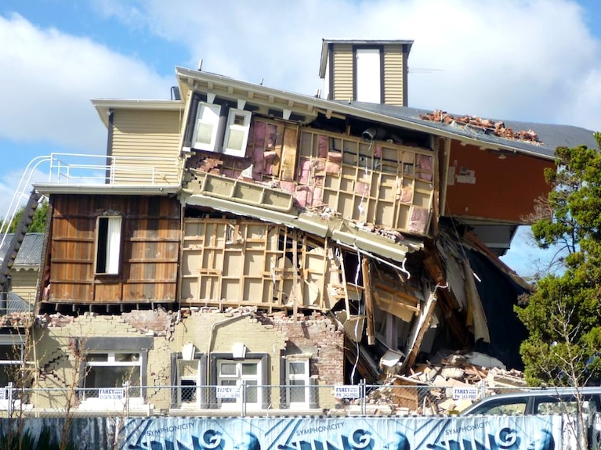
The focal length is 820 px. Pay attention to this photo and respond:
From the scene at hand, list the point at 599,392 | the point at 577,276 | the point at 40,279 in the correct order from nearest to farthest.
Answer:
the point at 599,392, the point at 577,276, the point at 40,279

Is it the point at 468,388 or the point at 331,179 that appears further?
the point at 331,179

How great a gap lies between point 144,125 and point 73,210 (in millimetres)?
4251

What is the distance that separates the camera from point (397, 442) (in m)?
14.1

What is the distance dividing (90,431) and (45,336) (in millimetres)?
7671

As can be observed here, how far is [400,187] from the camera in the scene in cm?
2237

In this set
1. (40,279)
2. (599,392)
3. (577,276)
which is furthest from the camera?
(40,279)

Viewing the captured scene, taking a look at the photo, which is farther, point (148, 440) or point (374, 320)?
point (374, 320)

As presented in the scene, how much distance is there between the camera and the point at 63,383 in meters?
20.8

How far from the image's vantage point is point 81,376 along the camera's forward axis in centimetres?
2048

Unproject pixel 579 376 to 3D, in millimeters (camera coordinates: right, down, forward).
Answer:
(5121, 2791, 15114)

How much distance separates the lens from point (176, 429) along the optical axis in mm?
14153

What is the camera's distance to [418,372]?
866 inches

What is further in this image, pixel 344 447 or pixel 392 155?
pixel 392 155

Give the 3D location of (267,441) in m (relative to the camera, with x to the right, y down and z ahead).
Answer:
(-0.57, 3.73, 14.09)

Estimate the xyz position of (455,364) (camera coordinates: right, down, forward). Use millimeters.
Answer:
(4170, 3749, 22087)

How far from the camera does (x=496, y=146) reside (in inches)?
882

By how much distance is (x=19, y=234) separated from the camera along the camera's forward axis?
21904 mm

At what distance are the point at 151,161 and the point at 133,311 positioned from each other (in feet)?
16.7

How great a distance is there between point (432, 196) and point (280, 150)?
14.3 feet

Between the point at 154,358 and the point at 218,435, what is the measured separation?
735 centimetres

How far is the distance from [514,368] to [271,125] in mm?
10744

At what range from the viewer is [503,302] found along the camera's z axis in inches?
1034
